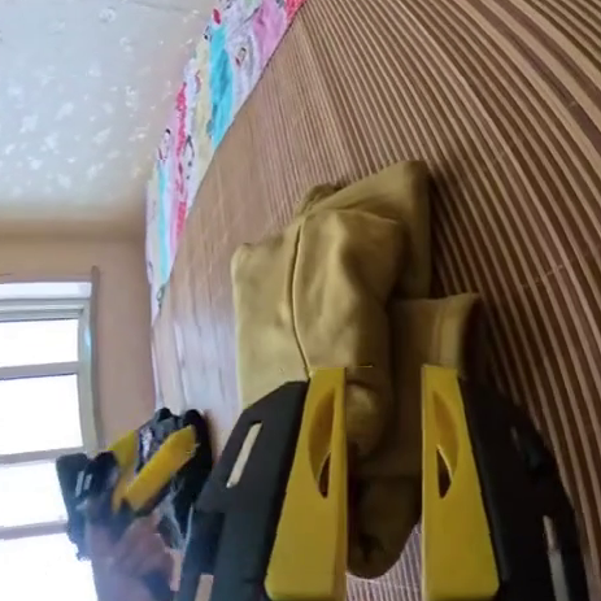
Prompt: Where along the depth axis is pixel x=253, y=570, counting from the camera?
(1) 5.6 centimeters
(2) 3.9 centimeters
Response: (1)

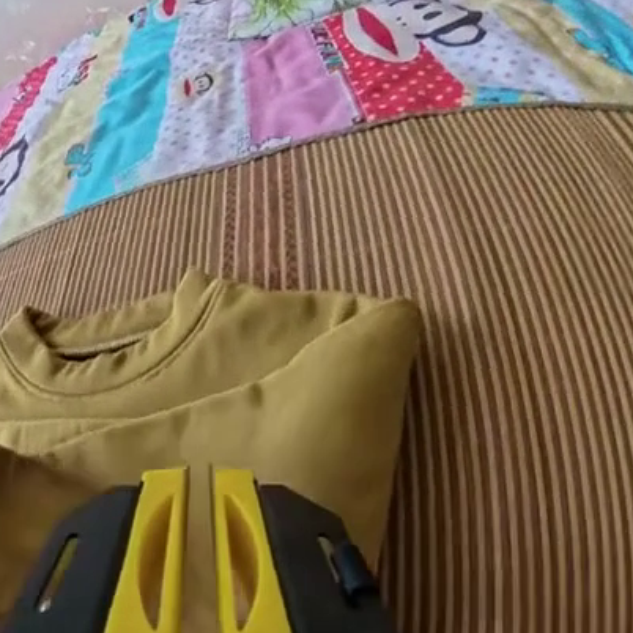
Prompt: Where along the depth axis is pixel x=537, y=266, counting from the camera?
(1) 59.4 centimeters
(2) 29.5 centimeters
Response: (2)

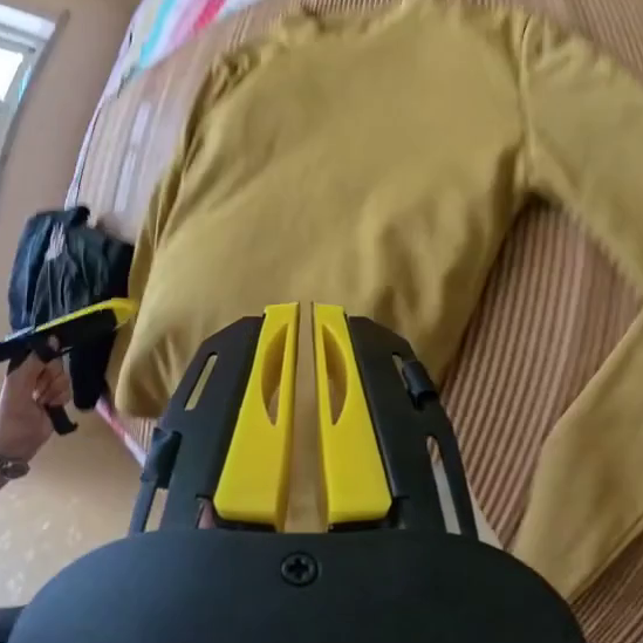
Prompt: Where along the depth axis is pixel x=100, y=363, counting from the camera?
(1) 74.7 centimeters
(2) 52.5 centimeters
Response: (2)

